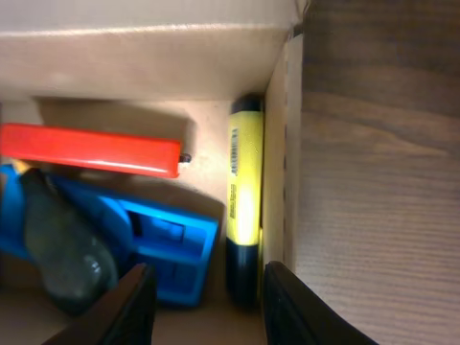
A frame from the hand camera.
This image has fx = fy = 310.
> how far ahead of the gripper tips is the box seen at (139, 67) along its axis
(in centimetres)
The forward offset of the box seen at (139, 67) from the gripper's fingertips along the tool axis is 7.7 centimetres.
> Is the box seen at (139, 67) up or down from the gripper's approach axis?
In gripper coordinates, pointing straight at the box seen at (139, 67) requires the gripper to move up.
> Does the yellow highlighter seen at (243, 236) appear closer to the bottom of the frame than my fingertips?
No.
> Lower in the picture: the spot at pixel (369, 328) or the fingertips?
In the picture, the spot at pixel (369, 328) appears lower than the fingertips.
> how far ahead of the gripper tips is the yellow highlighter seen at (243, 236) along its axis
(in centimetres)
The forward offset of the yellow highlighter seen at (243, 236) from the gripper's fingertips along the tool axis is 7.5 centimetres.
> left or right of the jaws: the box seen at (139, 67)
Relative to my fingers, the box seen at (139, 67) is on my left.
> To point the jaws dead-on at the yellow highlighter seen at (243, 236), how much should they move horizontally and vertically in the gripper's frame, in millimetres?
To line the gripper up with the yellow highlighter seen at (243, 236) in its own frame, it should move 20 millimetres to the right and 37 millimetres down.
